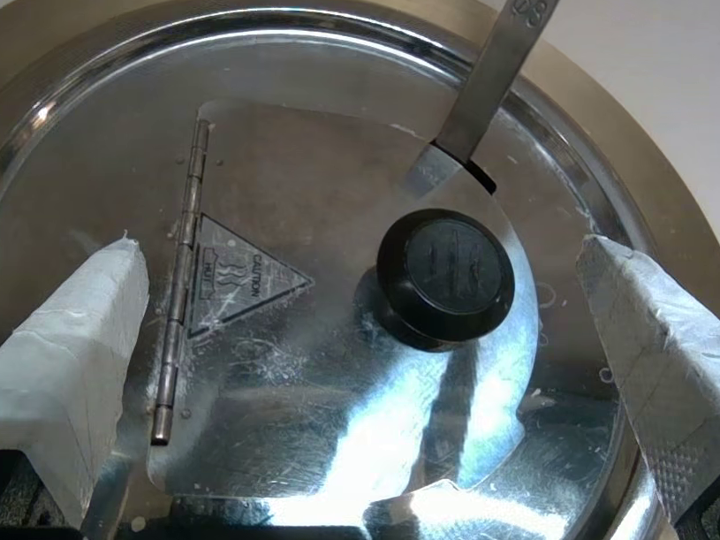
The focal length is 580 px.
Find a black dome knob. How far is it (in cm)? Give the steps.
Pixel: (444, 270)
Opposite edges: (431, 210), (459, 341)
Size in the image = √((459 − 431)² + (341 − 210)²) = 134 px
True size ≈ 4.2 cm
Distance from the camera = focal length × true size / size in the image = 580 × 4.2 / 134 = 18.2 cm
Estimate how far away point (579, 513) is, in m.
0.166
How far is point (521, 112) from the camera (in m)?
0.228
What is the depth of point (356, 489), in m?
0.158
